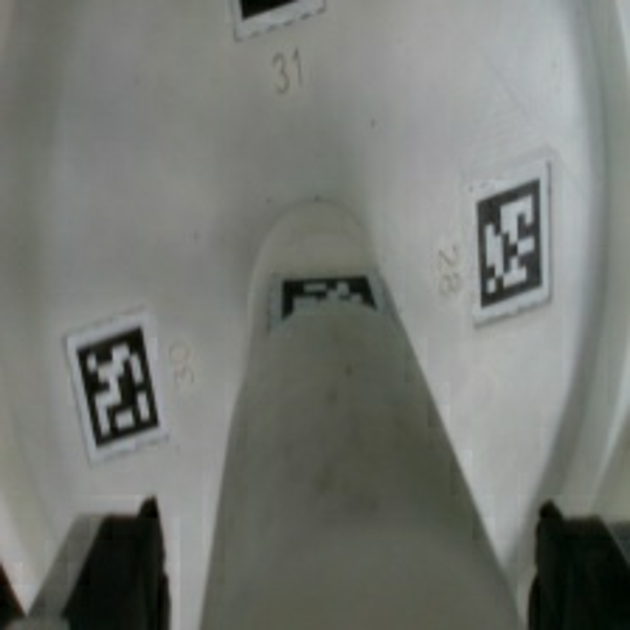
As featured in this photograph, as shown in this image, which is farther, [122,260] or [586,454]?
[586,454]

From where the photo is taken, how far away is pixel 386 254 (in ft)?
0.454

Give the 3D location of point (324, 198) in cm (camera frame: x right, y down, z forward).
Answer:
(0.2, -1.9, 13.4)

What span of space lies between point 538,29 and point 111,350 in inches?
5.44

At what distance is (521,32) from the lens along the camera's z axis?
13.0 centimetres

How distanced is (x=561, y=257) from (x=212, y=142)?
11.1 centimetres

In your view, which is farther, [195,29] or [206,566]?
[206,566]

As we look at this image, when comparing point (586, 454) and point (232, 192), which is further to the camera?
point (586, 454)

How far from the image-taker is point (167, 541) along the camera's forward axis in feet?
0.489

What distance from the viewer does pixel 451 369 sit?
14.7 centimetres

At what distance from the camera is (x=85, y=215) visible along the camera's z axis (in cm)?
12.9

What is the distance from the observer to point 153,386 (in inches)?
5.49

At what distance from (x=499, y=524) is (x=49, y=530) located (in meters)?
0.152

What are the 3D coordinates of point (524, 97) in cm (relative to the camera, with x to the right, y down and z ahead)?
(6.1, -3.6, 13.3)

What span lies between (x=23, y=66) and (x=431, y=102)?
0.113 metres

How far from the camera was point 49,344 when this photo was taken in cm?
13.4

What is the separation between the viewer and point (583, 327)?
0.485ft

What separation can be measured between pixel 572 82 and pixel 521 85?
1.5cm

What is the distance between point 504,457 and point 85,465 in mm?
139

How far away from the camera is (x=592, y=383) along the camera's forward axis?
151 mm

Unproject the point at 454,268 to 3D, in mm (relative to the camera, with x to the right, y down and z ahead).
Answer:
(43, -7, 141)
